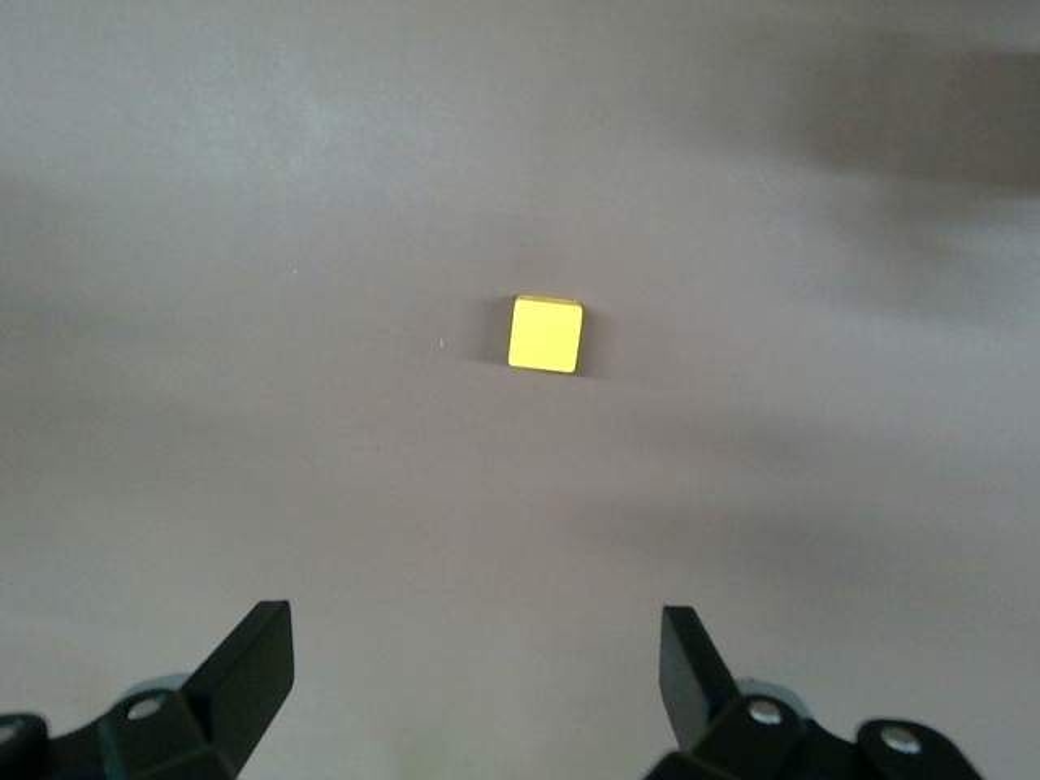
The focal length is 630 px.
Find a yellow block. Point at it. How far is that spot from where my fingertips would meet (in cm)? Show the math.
Where the fingertips would meet: at (482, 621), depth: about 16.4 cm
Yellow block: at (546, 324), depth: about 46.2 cm
Forward = object depth - fingertip depth = 46.2 - 16.4 = 29.8 cm
Right of the fingertips: about 2.7 cm
Down from the fingertips: about -11.0 cm
Total distance = sqrt(forward^2 + right^2 + down^2) = sqrt(29.8^2 + 2.7^2 + (-11.0)^2) = 31.9 cm
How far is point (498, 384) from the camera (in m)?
0.523
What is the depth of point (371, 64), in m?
0.473
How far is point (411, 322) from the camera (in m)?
0.515
